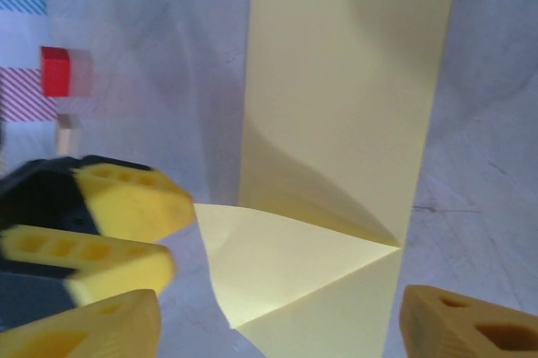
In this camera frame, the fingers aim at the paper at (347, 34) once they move up.
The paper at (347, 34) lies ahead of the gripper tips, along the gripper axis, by 7 cm.
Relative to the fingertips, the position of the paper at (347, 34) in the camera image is higher.
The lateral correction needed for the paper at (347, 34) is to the right.
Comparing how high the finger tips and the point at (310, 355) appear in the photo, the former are higher.
